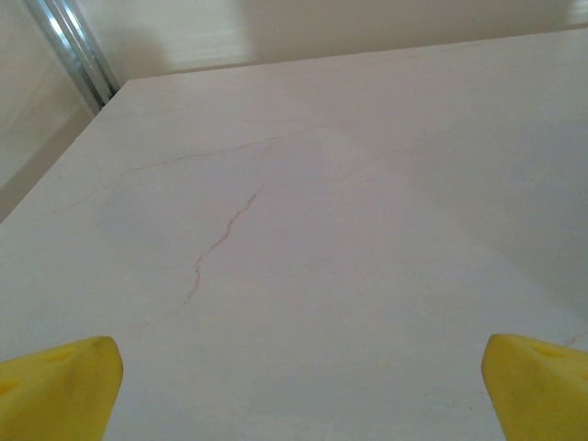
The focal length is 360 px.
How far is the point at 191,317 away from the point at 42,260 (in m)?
0.130

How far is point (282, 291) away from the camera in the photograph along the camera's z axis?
0.653ft

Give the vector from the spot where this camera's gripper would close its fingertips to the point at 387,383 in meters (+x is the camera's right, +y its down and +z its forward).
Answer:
(0.039, 0.037, 0.064)

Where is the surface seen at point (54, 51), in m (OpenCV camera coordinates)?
(-0.275, -0.193, 0.410)

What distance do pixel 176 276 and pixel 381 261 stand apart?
12.2 cm

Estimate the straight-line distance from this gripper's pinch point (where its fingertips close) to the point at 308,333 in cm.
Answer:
8.9

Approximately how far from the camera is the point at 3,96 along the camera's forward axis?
35.0cm

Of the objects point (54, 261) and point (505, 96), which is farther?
point (505, 96)

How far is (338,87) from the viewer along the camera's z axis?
0.349 meters

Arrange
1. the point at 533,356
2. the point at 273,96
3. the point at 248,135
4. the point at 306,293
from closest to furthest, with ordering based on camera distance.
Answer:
the point at 533,356 < the point at 306,293 < the point at 248,135 < the point at 273,96

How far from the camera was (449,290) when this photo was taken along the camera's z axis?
0.601 feet

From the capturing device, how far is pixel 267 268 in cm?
21.2

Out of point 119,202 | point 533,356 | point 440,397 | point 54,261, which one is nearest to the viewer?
point 533,356

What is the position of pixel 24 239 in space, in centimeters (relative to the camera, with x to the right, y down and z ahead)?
(-20.1, 1.4, 26.6)

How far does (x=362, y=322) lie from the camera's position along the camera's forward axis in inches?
7.05

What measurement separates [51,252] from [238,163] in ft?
0.484

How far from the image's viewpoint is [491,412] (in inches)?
5.64

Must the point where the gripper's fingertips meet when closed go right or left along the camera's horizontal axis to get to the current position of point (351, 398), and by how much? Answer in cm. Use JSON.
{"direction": "right", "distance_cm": 2.3}

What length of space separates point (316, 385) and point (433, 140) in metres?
0.197

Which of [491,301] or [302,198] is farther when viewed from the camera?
[302,198]

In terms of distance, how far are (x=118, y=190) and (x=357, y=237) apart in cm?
19.6

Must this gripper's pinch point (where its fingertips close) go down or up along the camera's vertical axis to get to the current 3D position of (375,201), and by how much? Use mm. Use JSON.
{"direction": "up", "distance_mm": 47}

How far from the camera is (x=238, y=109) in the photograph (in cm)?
34.9

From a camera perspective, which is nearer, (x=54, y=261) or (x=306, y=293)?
(x=306, y=293)

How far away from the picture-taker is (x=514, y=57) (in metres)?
0.337

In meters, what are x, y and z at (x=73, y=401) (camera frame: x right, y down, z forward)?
(-0.047, 0.039, 0.077)

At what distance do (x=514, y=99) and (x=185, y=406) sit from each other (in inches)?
12.57
